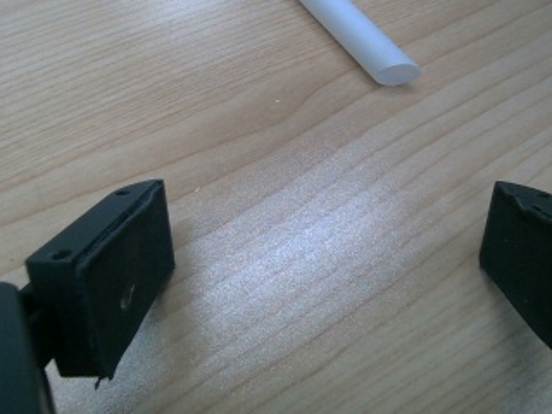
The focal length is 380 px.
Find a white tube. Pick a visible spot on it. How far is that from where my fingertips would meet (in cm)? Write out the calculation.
Where the fingertips would meet: at (337, 213), depth: about 11.2 cm
White tube: at (364, 38), depth: about 12.5 cm
Ahead = object depth - fingertip depth = 12.5 - 11.2 = 1.3 cm
Right of the fingertips: about 1.1 cm
Down from the fingertips: about -5.8 cm
Straight-line distance = sqrt(ahead^2 + right^2 + down^2) = sqrt(1.3^2 + 1.1^2 + (-5.8)^2) = 6.0 cm
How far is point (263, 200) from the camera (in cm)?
10.9
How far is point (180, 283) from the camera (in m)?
0.099
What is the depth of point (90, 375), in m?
0.066
